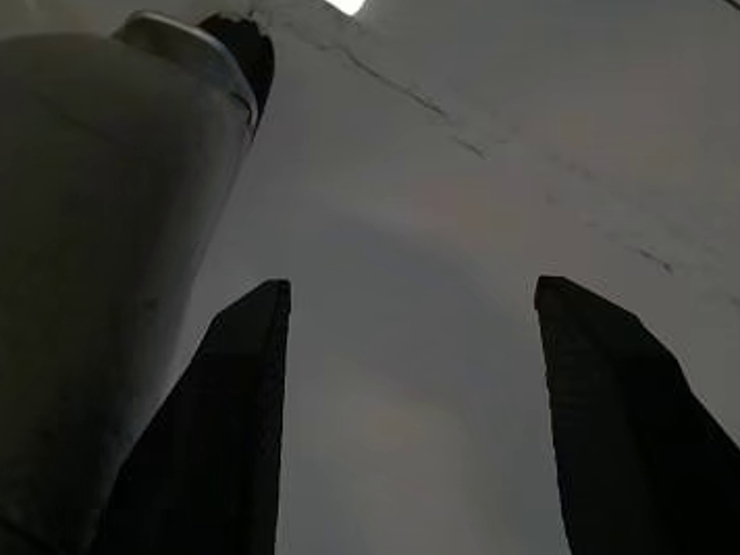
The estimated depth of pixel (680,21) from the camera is 23.9 in.
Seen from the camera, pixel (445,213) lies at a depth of 24.9 in.
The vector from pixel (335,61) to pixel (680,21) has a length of 9.9 in.
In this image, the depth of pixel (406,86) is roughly 23.6 in.
